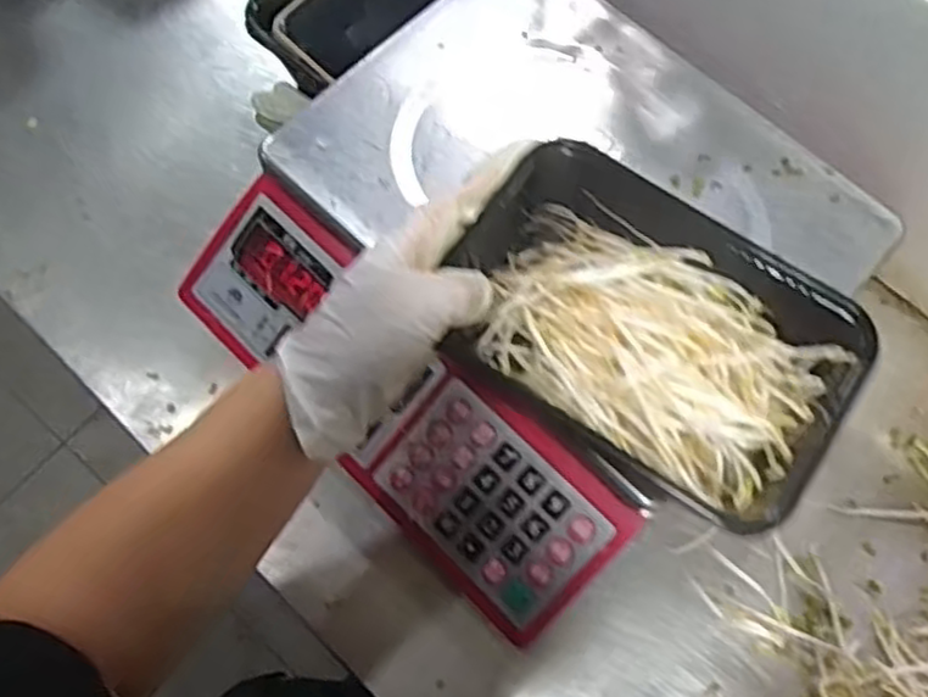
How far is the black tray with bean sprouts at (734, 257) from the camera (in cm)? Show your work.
Edges: (462, 233), (830, 447)
Physical size ~ 19.8 cm
Size in pixels = sqrt((830 - 462)**2 + (447 - 233)**2) = 426 px
Focal length ~ 840 px
Distance = focal length * physical size / size in pixels = 840 * 19.8 / 426 = 39.0 cm
